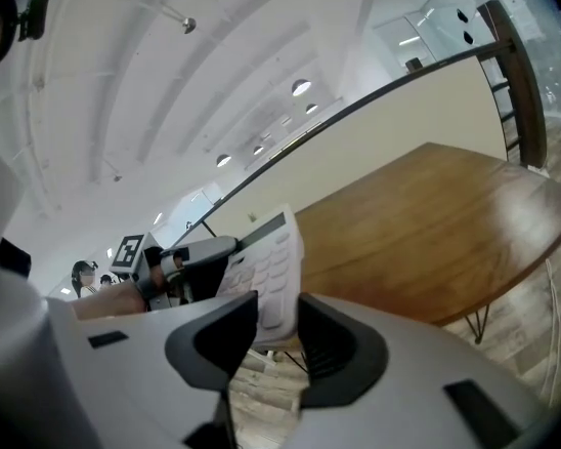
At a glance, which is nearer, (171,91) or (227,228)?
(227,228)

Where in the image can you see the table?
(432, 225)

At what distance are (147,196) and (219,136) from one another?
10.214 ft

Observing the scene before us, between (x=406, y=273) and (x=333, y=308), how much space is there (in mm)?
214

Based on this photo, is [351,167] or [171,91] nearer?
[351,167]

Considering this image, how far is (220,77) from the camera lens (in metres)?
2.527

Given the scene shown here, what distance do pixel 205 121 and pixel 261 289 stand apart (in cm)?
497.6

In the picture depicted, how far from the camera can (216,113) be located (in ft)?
11.554

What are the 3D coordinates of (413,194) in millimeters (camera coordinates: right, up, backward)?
(341, 73, -321)

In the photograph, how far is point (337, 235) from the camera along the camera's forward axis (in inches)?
16.09

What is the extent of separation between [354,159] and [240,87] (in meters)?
4.346

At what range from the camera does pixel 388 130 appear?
1.561 ft

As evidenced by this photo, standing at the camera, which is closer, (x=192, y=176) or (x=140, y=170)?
(x=140, y=170)

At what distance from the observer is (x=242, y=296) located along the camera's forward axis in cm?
9.7

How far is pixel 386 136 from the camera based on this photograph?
49.1cm

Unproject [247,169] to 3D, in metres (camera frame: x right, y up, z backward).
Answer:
(-1.356, 2.224, -5.968)

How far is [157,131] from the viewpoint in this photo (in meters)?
2.845

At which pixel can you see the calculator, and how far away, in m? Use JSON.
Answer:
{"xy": [266, 273], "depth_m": 0.134}

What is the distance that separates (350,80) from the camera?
2996 mm
